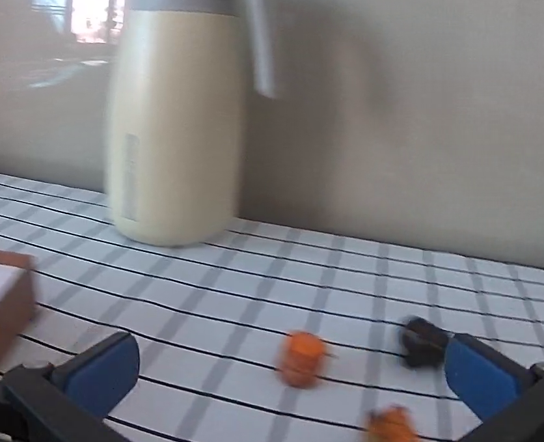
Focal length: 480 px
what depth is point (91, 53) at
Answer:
57.0 centimeters
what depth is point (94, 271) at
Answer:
39.9 centimeters
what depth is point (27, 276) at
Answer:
30.4 centimeters
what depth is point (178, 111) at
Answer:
41.5 centimeters
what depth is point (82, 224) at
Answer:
48.5 centimeters
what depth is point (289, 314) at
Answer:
36.8 centimeters
